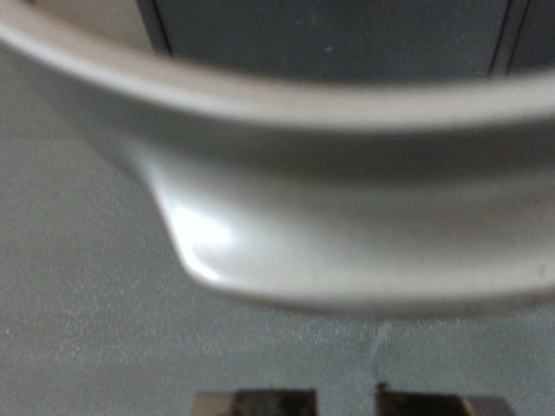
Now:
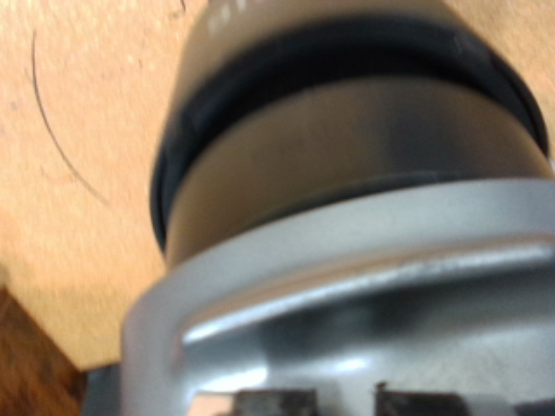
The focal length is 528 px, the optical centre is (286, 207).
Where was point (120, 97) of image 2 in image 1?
out of view
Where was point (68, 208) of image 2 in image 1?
out of view
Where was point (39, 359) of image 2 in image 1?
out of view
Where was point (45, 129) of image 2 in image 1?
out of view
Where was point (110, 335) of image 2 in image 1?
out of view
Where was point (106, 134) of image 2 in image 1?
out of view
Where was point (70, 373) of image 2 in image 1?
out of view
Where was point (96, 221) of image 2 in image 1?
out of view
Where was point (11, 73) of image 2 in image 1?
out of view
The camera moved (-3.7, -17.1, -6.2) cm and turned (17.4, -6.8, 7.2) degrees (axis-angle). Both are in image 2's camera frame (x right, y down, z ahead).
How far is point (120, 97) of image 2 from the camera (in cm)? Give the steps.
Same point in image 1: out of view, so can't triangulate
Estimated depth ≈ 42.5 cm
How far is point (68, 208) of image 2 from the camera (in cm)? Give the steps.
Same point in image 1: out of view, so can't triangulate
Estimated depth ≈ 48.5 cm
